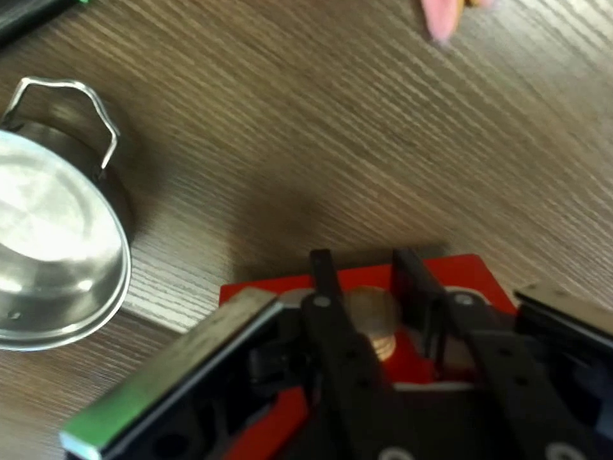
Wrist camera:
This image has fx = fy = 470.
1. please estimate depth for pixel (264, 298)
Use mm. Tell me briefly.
Looking through the camera, pixel (264, 298) is about 129 millimetres away.
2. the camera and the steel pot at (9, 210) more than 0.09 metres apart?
yes
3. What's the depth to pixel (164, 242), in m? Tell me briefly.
The distance between the lens and pixel (164, 242) is 0.213 metres.
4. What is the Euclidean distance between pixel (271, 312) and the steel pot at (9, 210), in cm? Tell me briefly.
From pixel (271, 312) to the steel pot at (9, 210) it is 14.2 centimetres.
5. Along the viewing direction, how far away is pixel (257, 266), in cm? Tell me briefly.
From the lens, pixel (257, 266) is about 22.3 centimetres away.
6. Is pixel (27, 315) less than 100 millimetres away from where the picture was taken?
no
